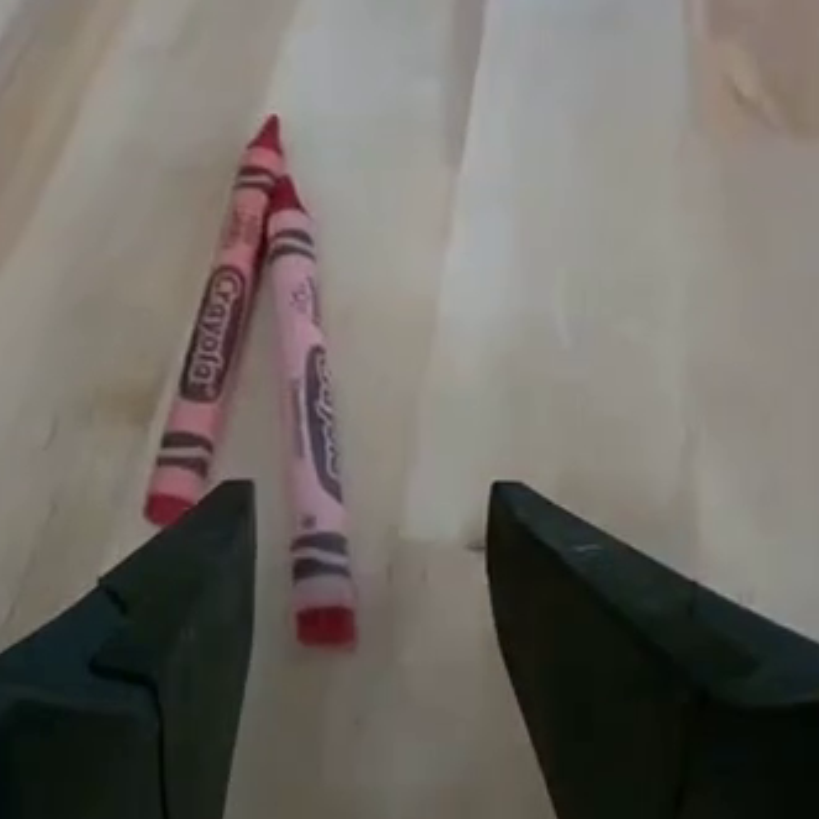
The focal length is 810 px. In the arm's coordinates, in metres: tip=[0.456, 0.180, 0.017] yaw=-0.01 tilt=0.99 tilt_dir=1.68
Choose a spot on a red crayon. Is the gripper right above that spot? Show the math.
Red crayon: pixel (320, 548)
Where the gripper would land: (395, 570)
Gap right in the image ≈ -0.010 m
Gap up in the image ≈ 0.002 m
Image right, in the arm's axes = (cos(yaw), sin(yaw)) = (cos(-0.01), sin(-0.01)) = (1.000, -0.010)
Image up, in the arm's axes = (-sin(yaw), cos(yaw)) = (0.010, 1.000)
Move = gap right × image right + gap up × image up = -0.010 × (1.000, -0.010) + 0.002 × (0.010, 1.000) = (-0.010, 0.002) m
Goal = tip + move = (0.456, 0.180) + (-0.010, 0.002) = (0.446, 0.182) m
Length of the move = √((-0.010)² + 0.002²) = 0.010 m
Lined up (within 0.02 m)? 0.010 < 0.02, so yes
